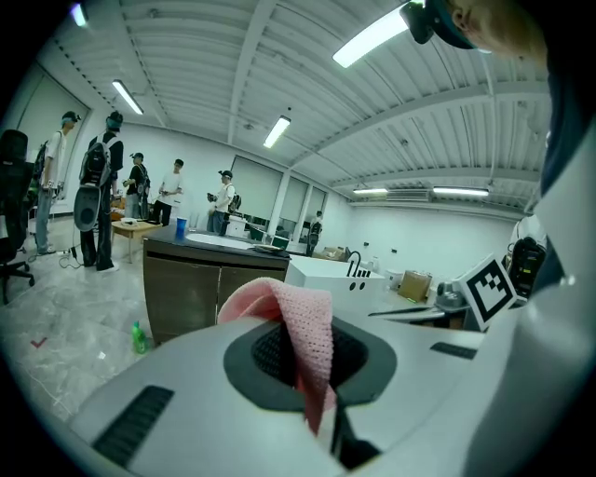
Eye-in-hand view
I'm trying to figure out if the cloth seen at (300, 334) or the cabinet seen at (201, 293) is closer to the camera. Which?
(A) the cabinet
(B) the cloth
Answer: (B)
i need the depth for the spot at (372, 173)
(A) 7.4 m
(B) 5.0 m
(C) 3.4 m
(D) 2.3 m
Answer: (C)
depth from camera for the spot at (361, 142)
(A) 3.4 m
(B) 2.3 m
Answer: (B)
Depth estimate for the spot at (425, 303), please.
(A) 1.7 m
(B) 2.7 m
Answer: (B)
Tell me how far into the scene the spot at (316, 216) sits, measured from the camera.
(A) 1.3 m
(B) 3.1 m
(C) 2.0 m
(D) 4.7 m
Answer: (D)
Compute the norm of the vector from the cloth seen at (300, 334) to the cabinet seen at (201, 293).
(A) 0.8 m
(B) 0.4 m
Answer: (A)
